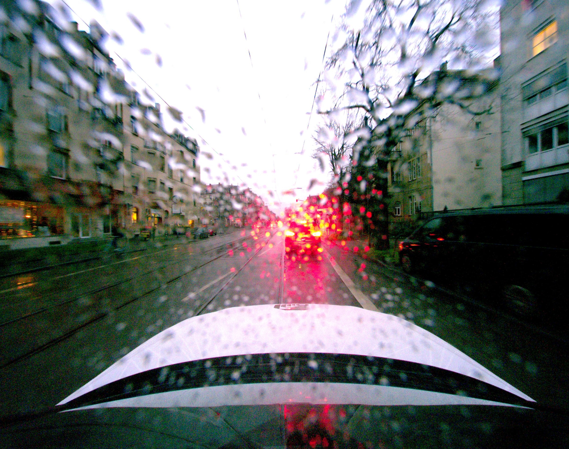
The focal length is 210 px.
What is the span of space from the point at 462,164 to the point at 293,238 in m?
21.9

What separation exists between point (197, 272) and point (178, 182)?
32.8 m

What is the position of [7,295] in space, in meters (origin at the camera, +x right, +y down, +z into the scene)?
(-6.84, 1.74, 5.18)

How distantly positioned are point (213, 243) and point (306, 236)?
435 inches

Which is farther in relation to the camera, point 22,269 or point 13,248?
point 13,248

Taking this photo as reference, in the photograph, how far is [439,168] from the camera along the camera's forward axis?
21.7m

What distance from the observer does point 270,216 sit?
2080 inches

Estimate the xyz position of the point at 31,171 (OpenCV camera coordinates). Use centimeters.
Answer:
(-1748, -347, 1449)

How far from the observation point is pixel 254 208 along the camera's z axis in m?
52.3

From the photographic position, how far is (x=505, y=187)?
14.2 meters

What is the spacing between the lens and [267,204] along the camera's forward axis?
5257 cm

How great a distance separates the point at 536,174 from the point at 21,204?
1271 inches

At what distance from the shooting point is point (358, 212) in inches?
1054

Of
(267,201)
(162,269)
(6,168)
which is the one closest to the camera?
(162,269)

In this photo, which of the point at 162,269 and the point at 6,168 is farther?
the point at 6,168

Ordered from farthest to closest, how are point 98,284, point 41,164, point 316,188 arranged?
point 316,188 → point 41,164 → point 98,284

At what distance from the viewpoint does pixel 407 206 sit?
83.8 feet

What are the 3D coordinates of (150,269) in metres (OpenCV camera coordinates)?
(-4.95, 1.63, 7.63)

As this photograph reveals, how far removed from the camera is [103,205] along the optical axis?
64.9 feet

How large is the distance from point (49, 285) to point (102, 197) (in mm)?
16835

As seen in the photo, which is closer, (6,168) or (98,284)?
(98,284)

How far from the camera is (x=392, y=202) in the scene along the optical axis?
26.2 m

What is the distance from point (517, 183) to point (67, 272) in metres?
23.5
